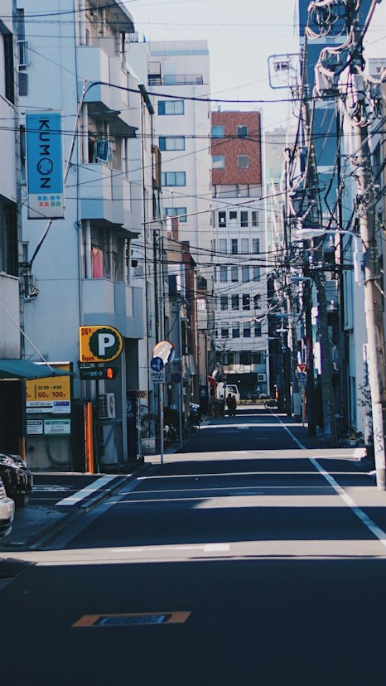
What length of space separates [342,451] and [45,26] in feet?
59.7

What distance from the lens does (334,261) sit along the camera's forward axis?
7062 cm

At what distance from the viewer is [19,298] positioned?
120 feet

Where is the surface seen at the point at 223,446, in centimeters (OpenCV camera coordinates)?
(120, 411, 6203)

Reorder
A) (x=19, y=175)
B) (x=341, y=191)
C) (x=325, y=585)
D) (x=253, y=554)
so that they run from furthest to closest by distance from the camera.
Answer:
(x=341, y=191)
(x=19, y=175)
(x=253, y=554)
(x=325, y=585)

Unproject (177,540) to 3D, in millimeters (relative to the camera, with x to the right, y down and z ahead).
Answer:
(-229, 2967, 23636)

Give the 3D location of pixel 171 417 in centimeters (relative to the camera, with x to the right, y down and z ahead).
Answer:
(-88, 310, 6573)

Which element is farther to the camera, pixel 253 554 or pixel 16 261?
pixel 16 261

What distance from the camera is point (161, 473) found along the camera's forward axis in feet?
146

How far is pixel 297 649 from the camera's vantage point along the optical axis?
13.1m

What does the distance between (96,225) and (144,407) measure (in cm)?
1070

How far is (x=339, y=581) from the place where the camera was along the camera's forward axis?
17.8m

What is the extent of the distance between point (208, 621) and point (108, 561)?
6549 millimetres

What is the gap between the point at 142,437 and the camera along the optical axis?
57.3 meters

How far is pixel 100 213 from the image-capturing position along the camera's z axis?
4955cm

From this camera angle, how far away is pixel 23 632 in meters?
14.9

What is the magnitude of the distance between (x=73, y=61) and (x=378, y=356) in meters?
18.3

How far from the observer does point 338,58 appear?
48.1m

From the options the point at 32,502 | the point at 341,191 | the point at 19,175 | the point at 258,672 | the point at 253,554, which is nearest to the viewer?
the point at 258,672

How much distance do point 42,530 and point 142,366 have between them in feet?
120

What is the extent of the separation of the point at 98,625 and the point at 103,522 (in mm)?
13464

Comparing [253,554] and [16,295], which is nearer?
[253,554]
